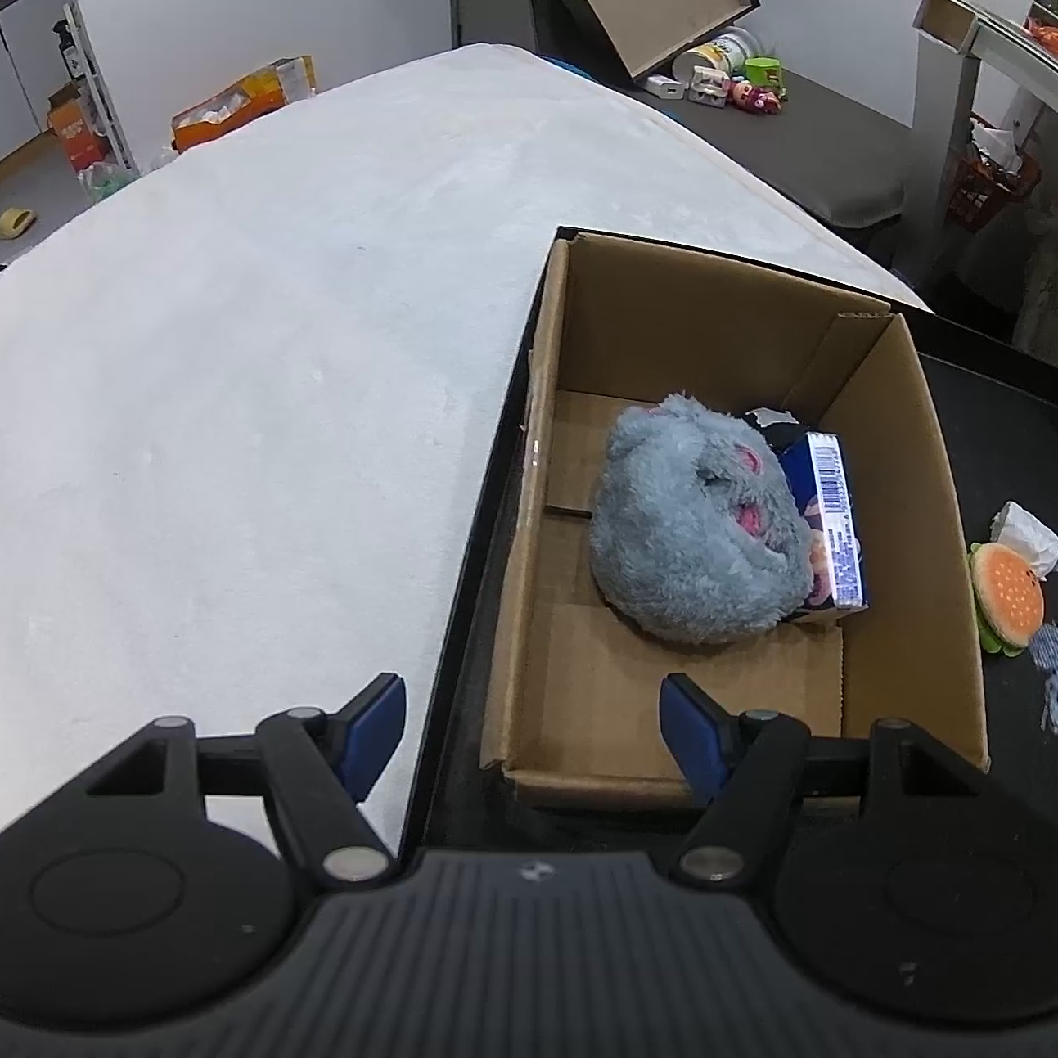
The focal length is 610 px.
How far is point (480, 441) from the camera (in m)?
0.288
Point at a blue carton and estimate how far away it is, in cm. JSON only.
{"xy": [837, 519], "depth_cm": 21.2}
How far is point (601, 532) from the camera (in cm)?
22.4
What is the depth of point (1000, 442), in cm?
30.5
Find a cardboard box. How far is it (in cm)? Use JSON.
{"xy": [943, 519], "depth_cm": 17.9}
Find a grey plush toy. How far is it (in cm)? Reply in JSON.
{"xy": [690, 527], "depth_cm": 19.4}
